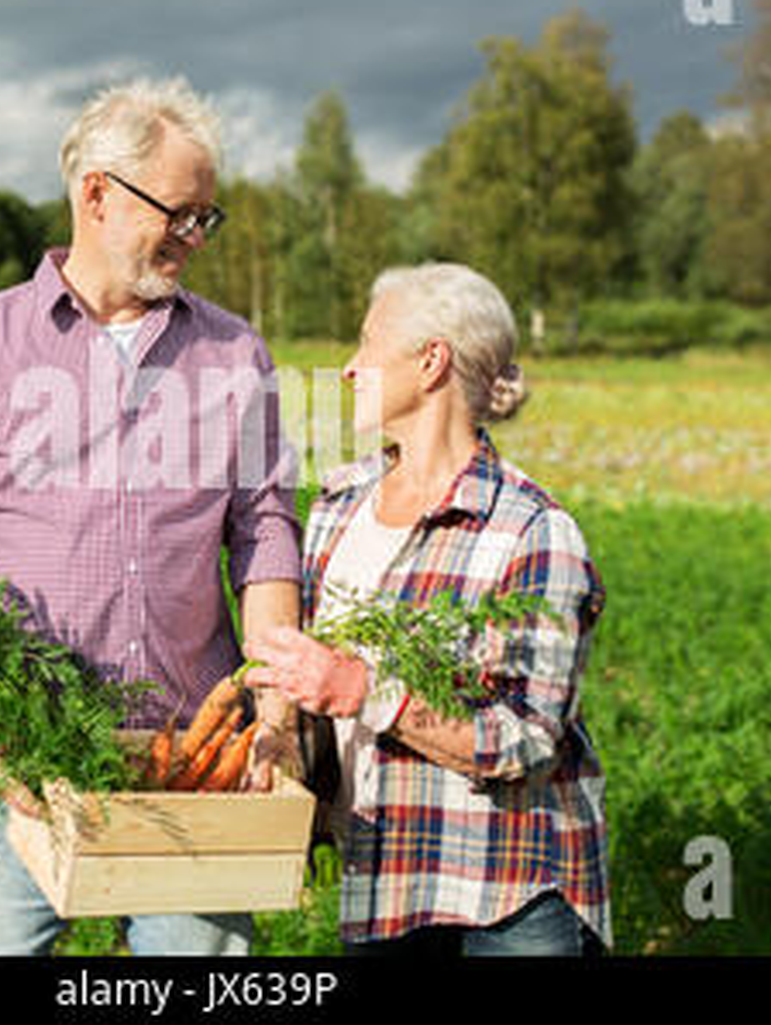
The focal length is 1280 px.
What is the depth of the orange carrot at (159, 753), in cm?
240.6
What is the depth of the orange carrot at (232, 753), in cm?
240.3
